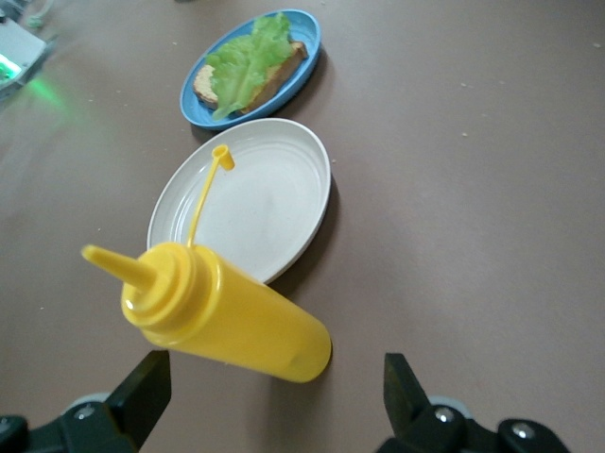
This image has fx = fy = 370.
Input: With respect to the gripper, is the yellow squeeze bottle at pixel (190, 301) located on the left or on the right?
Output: left
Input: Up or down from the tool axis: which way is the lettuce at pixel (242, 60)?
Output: up
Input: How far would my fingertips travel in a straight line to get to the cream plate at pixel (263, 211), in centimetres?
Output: 20.1 cm
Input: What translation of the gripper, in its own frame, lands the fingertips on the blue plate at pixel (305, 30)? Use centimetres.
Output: right: 1.6 cm, then up: 27.4 cm, then forward: 32.9 cm
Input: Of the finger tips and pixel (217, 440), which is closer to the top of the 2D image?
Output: the finger tips
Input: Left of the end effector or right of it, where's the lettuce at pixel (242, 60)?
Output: left
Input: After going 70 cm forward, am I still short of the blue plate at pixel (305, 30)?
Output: nope
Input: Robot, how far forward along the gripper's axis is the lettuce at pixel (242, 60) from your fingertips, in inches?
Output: 11.7 in
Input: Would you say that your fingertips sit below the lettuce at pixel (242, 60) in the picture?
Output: yep
